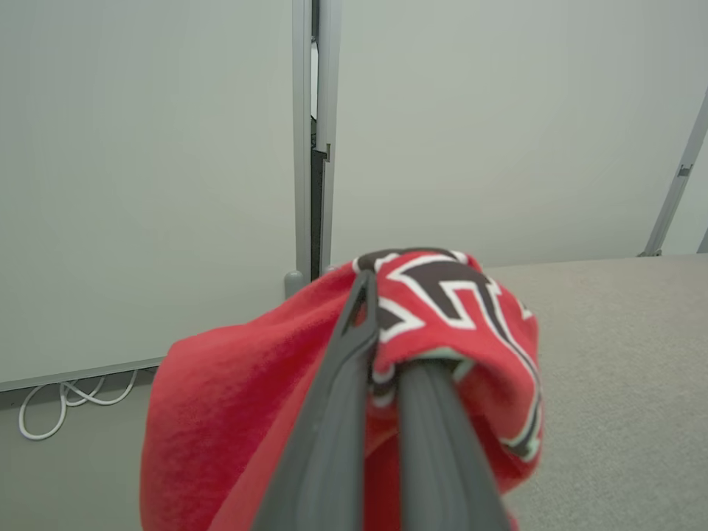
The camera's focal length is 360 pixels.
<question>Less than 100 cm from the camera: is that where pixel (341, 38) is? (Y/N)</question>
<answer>Y</answer>
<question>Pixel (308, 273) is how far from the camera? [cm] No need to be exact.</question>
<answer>78</answer>
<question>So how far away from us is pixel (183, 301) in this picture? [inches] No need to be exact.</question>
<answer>29</answer>
